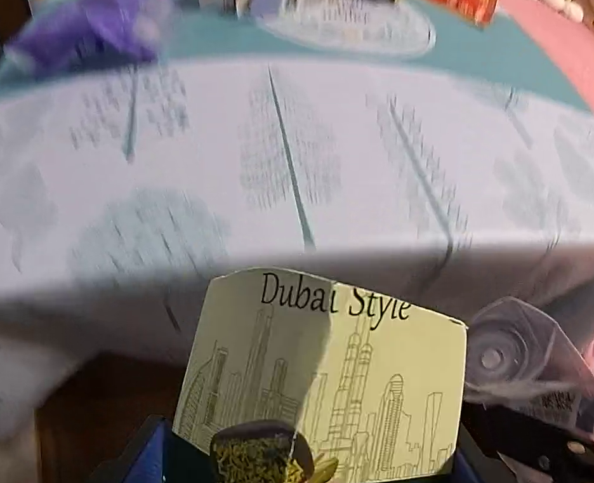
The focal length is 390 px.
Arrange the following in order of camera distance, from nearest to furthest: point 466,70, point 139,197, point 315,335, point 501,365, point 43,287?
point 315,335
point 501,365
point 43,287
point 139,197
point 466,70

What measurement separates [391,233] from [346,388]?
0.15 metres

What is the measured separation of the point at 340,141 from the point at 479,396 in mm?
178

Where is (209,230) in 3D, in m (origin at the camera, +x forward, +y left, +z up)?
(0.205, 0.046, 0.006)

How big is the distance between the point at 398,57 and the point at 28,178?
310 mm

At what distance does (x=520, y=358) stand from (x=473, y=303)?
18.1cm

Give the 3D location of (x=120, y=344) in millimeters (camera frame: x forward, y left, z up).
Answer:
(257, 129, -70)

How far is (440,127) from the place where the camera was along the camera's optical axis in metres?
0.28

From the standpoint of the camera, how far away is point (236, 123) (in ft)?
0.82

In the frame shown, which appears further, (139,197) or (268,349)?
(139,197)

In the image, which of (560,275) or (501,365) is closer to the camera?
(501,365)

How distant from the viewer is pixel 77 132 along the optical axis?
23.6 cm

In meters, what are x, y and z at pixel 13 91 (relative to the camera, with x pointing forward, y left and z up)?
(0.260, 0.244, 0.148)

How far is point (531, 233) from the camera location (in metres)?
0.24

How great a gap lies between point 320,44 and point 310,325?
307 mm

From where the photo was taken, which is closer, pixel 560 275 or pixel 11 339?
pixel 11 339

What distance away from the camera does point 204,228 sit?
8.08 inches

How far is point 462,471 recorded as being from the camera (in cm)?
7.8

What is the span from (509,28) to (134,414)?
38.14 inches

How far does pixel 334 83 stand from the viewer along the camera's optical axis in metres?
0.28

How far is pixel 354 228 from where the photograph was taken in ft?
0.71

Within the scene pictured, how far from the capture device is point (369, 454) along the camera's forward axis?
0.247 ft

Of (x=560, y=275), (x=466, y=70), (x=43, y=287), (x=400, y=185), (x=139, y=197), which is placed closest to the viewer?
(x=43, y=287)
